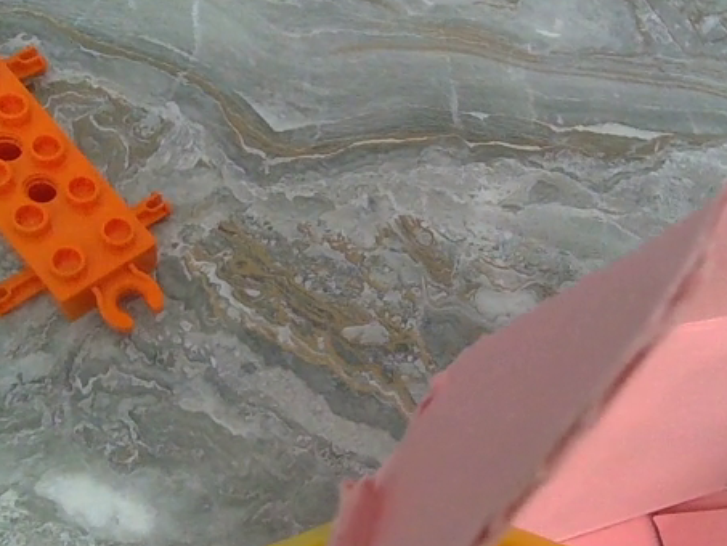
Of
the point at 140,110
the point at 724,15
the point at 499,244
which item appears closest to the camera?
the point at 140,110

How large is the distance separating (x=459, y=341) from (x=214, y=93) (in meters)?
0.128

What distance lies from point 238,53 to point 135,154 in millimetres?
60

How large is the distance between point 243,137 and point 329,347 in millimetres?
84

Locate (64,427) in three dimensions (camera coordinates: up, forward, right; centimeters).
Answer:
(-4.5, 18.3, -8.6)

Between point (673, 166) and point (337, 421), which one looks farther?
point (673, 166)

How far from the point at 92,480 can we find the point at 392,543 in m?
0.146

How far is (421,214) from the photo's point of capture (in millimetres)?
246

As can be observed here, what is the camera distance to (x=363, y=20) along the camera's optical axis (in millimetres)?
275

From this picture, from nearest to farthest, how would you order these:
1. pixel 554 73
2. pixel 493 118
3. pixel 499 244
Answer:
pixel 499 244, pixel 493 118, pixel 554 73

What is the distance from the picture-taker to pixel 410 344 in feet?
0.733

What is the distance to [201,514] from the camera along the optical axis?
184mm

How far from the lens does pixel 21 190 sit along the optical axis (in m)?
0.186

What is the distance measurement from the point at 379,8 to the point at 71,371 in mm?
194

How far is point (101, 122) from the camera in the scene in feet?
0.729

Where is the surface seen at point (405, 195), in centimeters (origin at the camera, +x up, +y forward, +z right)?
(3.0, 24.7, 1.7)

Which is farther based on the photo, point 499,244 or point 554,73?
point 554,73

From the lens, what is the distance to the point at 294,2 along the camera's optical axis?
0.877ft

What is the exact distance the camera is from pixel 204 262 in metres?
0.214

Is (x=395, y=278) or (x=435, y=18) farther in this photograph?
(x=435, y=18)

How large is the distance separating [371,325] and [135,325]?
0.253 ft

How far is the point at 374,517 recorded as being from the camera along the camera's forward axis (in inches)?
2.70

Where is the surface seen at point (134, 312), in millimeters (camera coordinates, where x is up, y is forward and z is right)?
(-13, 201, -71)
